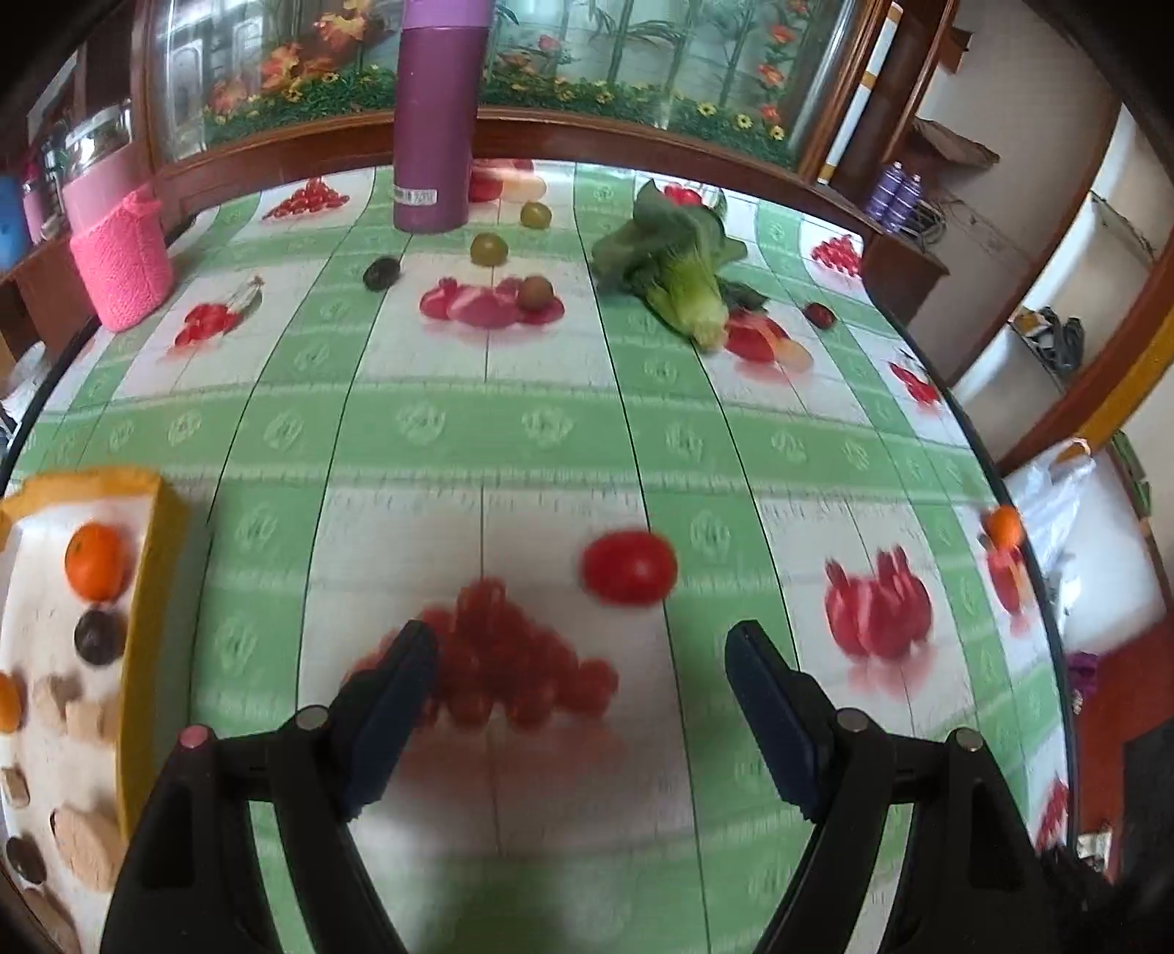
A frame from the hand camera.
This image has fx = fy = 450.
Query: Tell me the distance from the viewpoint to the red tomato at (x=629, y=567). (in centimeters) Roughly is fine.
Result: 15
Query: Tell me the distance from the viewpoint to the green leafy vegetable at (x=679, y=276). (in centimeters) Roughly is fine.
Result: 24
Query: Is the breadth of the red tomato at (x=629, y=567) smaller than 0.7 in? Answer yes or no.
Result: no
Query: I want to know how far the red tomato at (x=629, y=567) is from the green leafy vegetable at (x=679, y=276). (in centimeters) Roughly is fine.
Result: 19
